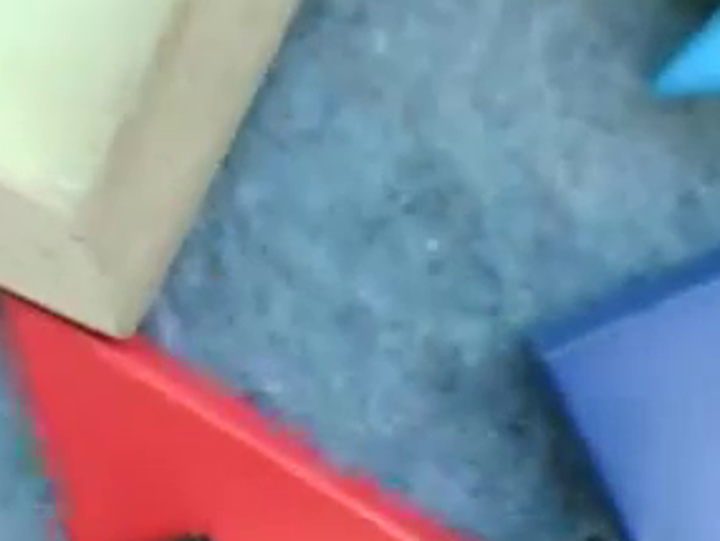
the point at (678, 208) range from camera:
11.9 centimeters
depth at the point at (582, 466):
12.8 centimeters
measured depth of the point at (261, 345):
12.3 centimeters
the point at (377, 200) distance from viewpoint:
11.9 centimeters
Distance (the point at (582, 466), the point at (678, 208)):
3.0 centimeters
